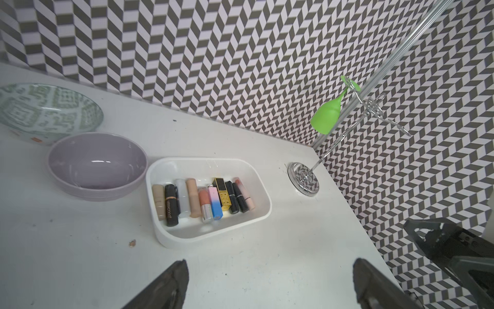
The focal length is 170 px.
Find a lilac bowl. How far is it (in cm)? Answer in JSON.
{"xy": [96, 164], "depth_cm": 32.1}
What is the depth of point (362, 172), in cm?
81.8
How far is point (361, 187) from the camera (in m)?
0.819
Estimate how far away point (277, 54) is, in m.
0.566
